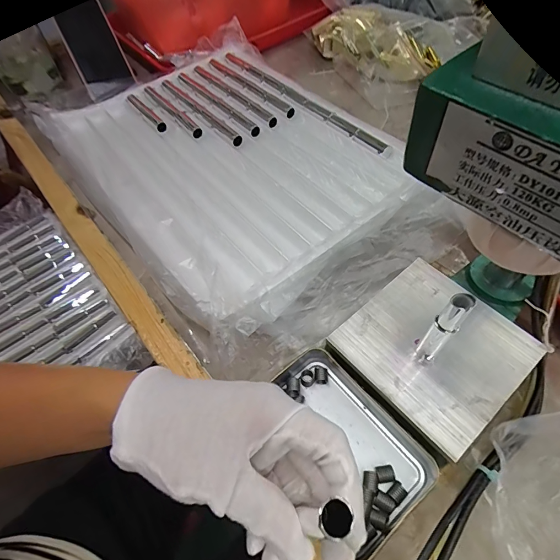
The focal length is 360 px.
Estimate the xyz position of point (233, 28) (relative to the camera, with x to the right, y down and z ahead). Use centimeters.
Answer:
(-7.6, -41.8, 59.8)

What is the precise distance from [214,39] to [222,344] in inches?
20.84

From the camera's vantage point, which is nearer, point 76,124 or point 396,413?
point 396,413

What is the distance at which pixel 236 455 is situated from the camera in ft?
0.567

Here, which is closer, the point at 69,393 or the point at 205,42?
the point at 69,393

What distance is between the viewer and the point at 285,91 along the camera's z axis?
517 mm

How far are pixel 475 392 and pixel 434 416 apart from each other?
38mm

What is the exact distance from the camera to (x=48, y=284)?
566 millimetres

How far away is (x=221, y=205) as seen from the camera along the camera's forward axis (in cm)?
41.5

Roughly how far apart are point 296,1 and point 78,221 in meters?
0.625

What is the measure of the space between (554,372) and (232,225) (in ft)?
1.087

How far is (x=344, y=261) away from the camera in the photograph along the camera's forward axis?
0.362 m

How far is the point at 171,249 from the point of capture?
371 millimetres

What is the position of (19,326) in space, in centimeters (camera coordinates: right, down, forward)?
(-37.9, 6.7, 52.5)

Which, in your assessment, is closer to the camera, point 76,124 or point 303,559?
point 303,559

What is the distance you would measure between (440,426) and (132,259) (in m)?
0.344

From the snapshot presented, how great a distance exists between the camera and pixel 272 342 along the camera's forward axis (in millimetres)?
319

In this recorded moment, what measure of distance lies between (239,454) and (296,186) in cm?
31.7

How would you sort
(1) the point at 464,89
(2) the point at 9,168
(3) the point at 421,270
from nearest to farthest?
(1) the point at 464,89
(3) the point at 421,270
(2) the point at 9,168

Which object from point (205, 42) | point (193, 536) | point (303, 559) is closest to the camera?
point (303, 559)

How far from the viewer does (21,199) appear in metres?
0.649

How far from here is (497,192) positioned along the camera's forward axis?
0.117m

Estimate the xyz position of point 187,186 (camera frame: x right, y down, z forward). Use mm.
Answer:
(-113, -115, 442)
